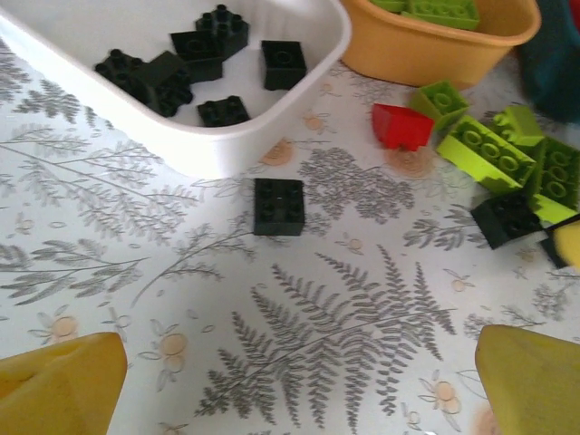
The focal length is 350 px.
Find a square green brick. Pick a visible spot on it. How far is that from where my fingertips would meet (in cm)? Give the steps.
Where the fingertips would meet: at (299, 347), depth ≈ 9.4 cm
Square green brick: at (456, 17), depth ≈ 32.4 cm
Forward = object depth - fingertip depth = 32.4 - 9.4 = 23.0 cm
Right of the fingertips ≈ 15.0 cm
Down from the fingertips ≈ -22.0 cm
Distance = sqrt(forward^2 + right^2 + down^2) = sqrt(23.0^2 + 15.0^2 + (-22.0)^2) = 35.2 cm
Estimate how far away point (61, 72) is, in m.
0.210
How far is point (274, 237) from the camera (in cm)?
22.7
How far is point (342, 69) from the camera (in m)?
0.307
